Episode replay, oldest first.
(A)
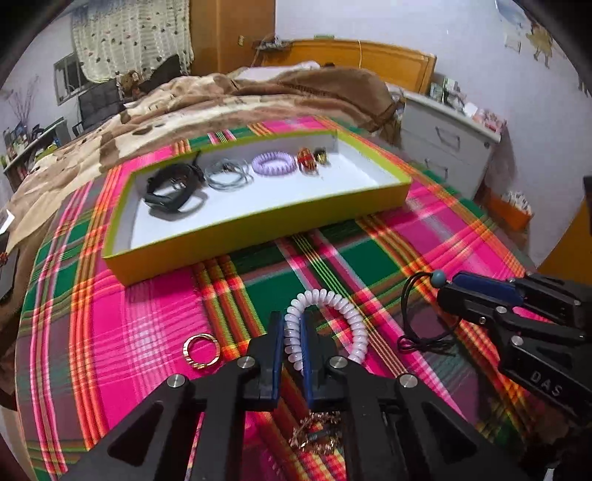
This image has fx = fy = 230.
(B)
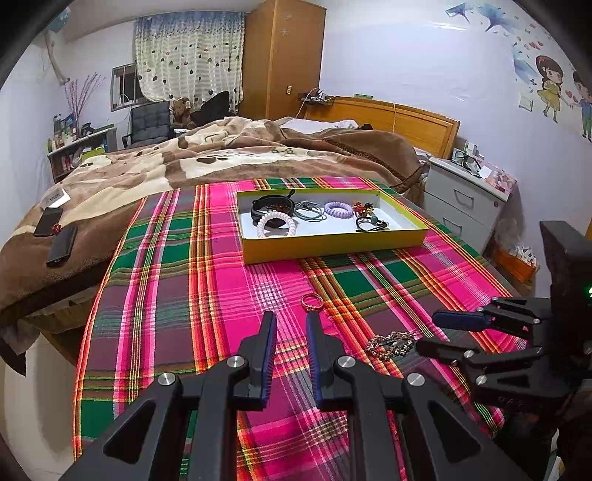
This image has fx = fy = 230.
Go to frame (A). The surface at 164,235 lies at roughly 18.2 centimetres from the camera.
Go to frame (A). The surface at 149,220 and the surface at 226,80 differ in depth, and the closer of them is the surface at 149,220.
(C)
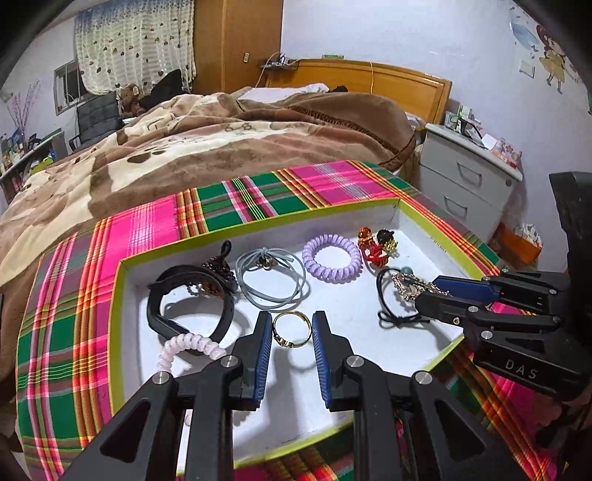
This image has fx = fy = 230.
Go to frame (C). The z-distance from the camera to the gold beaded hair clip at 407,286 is 16.9 centimetres.
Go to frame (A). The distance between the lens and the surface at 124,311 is 13.2 centimetres.
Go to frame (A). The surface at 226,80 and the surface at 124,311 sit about 138.3 centimetres from each other.
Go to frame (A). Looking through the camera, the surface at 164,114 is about 73.9 centimetres away.
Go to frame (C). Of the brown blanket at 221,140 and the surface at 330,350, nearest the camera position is the surface at 330,350.
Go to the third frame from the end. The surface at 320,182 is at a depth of 23.8 centimetres.
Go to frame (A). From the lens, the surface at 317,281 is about 15.9 centimetres away.
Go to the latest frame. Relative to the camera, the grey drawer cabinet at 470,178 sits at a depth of 58.9 centimetres.
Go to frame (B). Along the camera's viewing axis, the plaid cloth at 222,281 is 23.5 centimetres out.
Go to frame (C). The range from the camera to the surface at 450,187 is 66.4 centimetres.
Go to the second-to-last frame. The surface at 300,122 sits 163.4 centimetres from the camera.
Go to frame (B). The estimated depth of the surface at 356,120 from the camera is 150.2 centimetres.
